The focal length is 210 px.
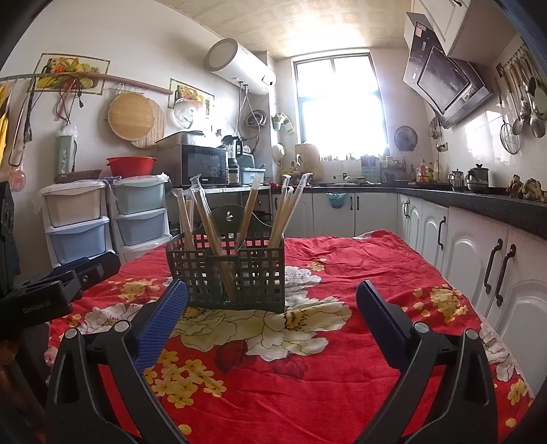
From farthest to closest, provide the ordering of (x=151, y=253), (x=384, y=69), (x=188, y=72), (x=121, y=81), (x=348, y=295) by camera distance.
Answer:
(x=384, y=69) → (x=188, y=72) → (x=121, y=81) → (x=151, y=253) → (x=348, y=295)

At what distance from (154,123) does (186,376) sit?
5.180 feet

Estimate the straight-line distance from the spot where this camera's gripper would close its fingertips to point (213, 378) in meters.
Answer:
0.144

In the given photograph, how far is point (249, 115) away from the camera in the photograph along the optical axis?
2.213 m

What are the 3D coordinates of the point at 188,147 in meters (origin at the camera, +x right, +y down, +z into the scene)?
(-0.506, -0.475, 1.153)

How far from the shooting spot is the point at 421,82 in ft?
3.520

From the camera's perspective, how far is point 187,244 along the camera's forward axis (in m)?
0.340

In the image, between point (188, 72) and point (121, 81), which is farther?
point (188, 72)

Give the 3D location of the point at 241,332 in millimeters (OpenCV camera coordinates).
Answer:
(-38, 140, 244)

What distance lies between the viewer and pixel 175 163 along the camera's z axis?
1139 millimetres

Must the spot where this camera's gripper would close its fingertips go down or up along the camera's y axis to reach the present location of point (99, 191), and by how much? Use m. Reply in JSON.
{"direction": "up", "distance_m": 0.190}

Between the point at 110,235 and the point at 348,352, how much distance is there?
109.4 centimetres

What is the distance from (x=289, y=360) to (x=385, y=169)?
7.765 feet

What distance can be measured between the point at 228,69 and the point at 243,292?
80.98 inches

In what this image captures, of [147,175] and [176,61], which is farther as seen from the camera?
[176,61]

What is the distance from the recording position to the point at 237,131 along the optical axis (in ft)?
7.160

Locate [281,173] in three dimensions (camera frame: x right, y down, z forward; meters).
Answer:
(0.119, -0.644, 2.565)

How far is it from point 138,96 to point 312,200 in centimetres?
176.7

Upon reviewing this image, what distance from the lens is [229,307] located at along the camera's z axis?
0.985ft

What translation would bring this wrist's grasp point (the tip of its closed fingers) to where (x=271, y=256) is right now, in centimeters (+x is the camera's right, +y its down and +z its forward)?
(-0.2, 0.6, 15.3)

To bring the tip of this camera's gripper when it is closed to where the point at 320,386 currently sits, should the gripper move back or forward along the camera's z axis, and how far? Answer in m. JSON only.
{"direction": "forward", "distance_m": 0.027}

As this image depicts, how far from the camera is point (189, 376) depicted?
0.548 ft

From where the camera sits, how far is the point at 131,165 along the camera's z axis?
0.877 m

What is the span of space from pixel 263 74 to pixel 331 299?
2.390 metres

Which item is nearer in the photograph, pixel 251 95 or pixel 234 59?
pixel 234 59

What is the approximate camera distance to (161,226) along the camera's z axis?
1.055 metres

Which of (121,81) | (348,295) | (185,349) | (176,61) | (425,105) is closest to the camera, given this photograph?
(185,349)
